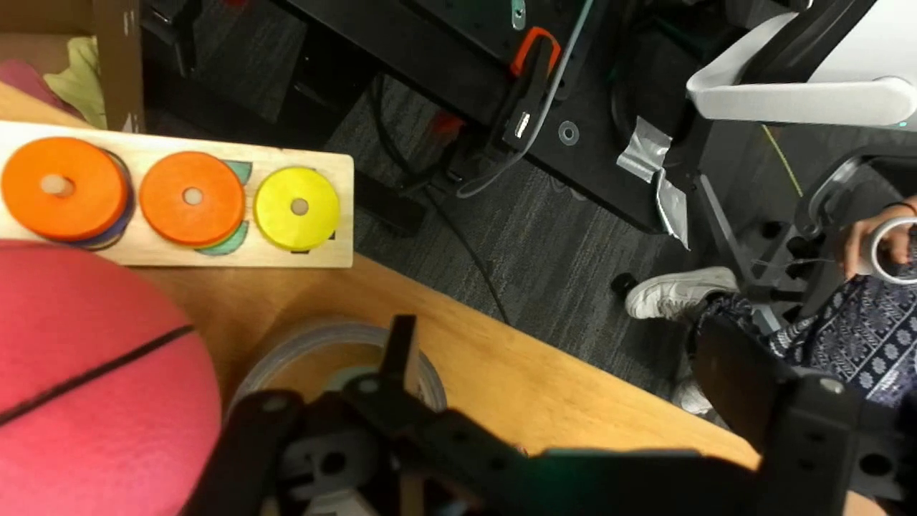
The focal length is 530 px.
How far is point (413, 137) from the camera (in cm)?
119.6
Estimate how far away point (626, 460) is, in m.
0.095
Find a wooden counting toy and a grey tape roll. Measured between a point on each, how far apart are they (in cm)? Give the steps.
Wooden counting toy: at (151, 199), depth ≈ 19.8 cm
Grey tape roll: at (317, 335), depth ≈ 20.7 cm
Difference across the image ≈ 8.0 cm
Depth difference = 20.7 - 19.8 = 0.9 cm
Distance = √(difference across the image² + depth difference²) = √(8.0² + 0.9²) = 8.1 cm
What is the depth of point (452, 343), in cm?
28.1
